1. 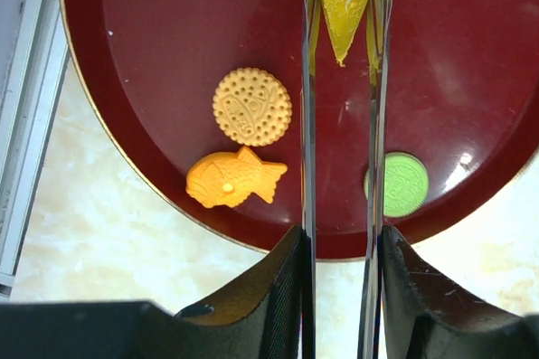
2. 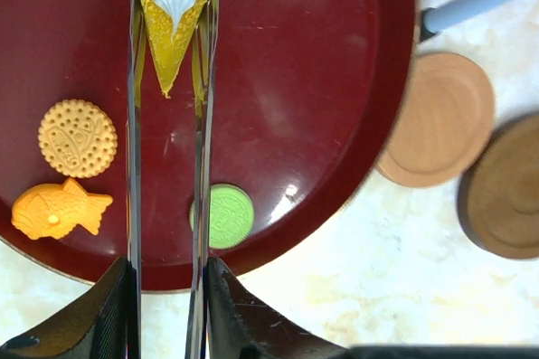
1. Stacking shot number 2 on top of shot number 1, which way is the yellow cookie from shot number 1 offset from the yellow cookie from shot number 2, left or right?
right
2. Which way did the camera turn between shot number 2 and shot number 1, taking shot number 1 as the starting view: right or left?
right
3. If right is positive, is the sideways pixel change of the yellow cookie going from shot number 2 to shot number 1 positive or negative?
positive
